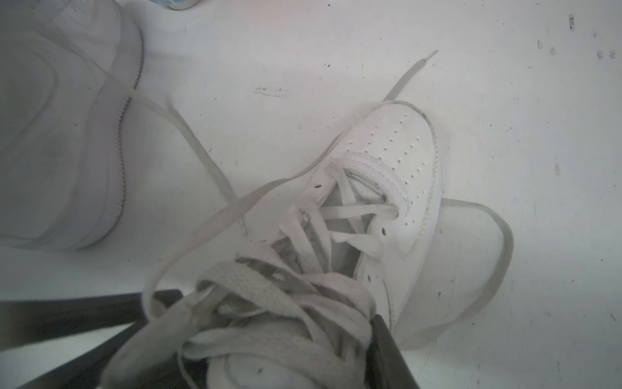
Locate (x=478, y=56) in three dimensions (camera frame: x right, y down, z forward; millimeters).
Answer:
(160, -139, 223)

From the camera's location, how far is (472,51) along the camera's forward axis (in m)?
0.225

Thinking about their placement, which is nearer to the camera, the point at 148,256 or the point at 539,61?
the point at 148,256

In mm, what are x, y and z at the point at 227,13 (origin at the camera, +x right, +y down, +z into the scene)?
(-119, -219, 272)

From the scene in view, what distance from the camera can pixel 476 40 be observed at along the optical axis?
0.229 m

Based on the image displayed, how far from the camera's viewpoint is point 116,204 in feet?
0.687

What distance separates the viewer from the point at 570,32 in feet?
0.729

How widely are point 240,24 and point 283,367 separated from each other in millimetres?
331

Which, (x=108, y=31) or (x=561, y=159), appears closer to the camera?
(x=561, y=159)

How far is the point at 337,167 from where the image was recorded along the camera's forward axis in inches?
5.26

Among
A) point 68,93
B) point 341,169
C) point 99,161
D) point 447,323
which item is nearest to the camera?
point 341,169

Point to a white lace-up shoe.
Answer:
(397, 158)

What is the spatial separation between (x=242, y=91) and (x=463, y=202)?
0.239 meters

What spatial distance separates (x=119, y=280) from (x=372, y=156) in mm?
235

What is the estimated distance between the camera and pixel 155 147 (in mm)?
225

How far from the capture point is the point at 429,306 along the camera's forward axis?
0.540 ft

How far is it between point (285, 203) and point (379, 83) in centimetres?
14.9

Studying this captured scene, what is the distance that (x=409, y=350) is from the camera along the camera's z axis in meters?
0.158
